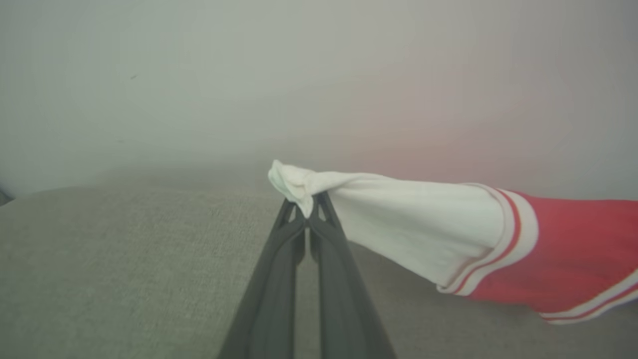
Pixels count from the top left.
### Distance from the spot at pixel (440, 74) to the pale wall at (199, 75)? Round it. Answer in a sentence.
The spot at pixel (440, 74) lies at a distance from the pale wall at (199, 75) of about 29 centimeters.

### What's the camera's distance to the pale wall at (199, 75)? Round it. Answer in a sentence.
The depth of the pale wall at (199, 75) is 31 centimeters.

### Distance between the spot at pixel (504, 21) and the spot at pixel (569, 187) please
Round it. Answer in a sentence.
Between the spot at pixel (504, 21) and the spot at pixel (569, 187), the distance is 29 centimeters.

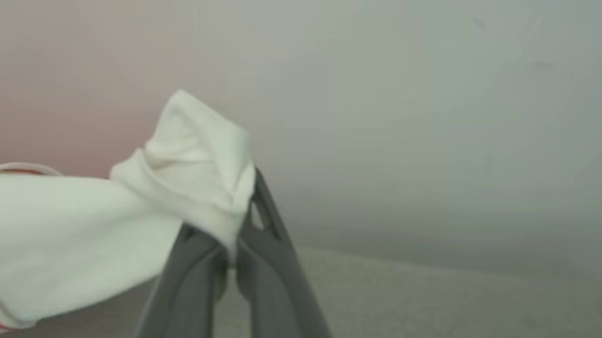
### Distance from the spot at pixel (55, 329) to the spot at pixel (534, 27)? Round it. Answer in a sentence.
The spot at pixel (55, 329) lies at a distance from the spot at pixel (534, 27) of about 34 centimeters.

### What's the camera's distance to the spot at pixel (333, 9)? Round it. Answer in a sentence.
The depth of the spot at pixel (333, 9) is 28 centimeters.

### Distance between the spot at pixel (215, 82) and the spot at pixel (517, 100) please
Round it. Answer in a sentence.
Between the spot at pixel (215, 82) and the spot at pixel (517, 100), the distance is 23 centimeters.

